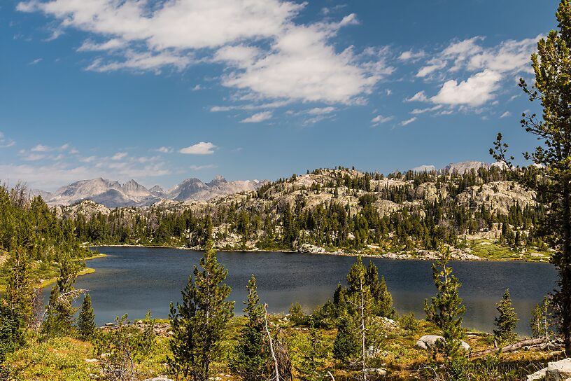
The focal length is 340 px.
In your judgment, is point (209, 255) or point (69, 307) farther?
point (69, 307)

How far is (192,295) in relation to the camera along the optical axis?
23.8 metres

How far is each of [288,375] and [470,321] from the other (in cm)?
6635

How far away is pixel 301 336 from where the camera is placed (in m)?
50.0

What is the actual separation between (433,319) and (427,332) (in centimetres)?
3641

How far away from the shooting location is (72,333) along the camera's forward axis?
142ft

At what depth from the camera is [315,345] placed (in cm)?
3359

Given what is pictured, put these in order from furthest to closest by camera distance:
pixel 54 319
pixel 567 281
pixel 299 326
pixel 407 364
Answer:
pixel 299 326 → pixel 54 319 → pixel 407 364 → pixel 567 281

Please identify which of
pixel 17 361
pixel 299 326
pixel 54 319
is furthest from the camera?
pixel 299 326

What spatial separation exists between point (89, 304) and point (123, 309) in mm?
30108

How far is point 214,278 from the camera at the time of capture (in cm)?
2469

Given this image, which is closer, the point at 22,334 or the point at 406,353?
the point at 22,334

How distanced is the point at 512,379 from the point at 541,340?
1469 cm

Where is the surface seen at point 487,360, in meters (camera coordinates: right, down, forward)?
(15.68, 13.18, 26.31)

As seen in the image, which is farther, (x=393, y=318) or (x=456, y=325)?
(x=393, y=318)

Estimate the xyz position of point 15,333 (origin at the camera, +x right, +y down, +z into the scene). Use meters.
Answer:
(-22.93, 12.11, 28.80)

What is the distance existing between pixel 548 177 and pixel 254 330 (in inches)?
943

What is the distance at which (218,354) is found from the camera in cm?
2372

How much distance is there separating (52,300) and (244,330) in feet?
76.2

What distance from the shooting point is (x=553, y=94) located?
22.8 meters

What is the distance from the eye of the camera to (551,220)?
23484 mm

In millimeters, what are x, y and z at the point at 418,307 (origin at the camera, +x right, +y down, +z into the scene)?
(31386, 27432, 79750)

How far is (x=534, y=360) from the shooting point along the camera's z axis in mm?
25859
